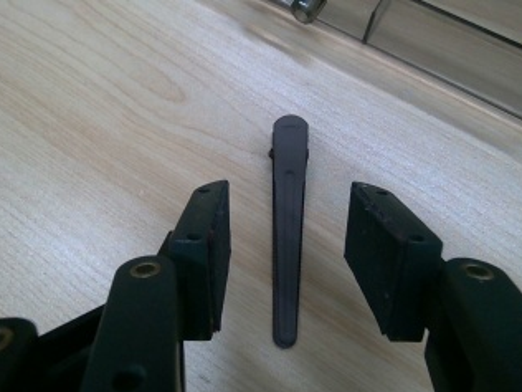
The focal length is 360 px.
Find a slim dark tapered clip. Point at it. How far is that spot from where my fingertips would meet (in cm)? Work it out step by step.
Where the fingertips would meet: at (288, 219), depth ≈ 11.2 cm
Slim dark tapered clip: at (288, 152), depth ≈ 12.7 cm
Ahead = object depth - fingertip depth = 12.7 - 11.2 = 1.5 cm
Right of the fingertips ≈ 0.1 cm
Down from the fingertips ≈ -2.2 cm
Straight-line distance = sqrt(ahead^2 + right^2 + down^2) = sqrt(1.5^2 + 0.1^2 + (-2.2)^2) = 2.7 cm
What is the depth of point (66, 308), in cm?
12.8
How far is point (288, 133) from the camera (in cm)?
12.7
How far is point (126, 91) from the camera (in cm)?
14.6
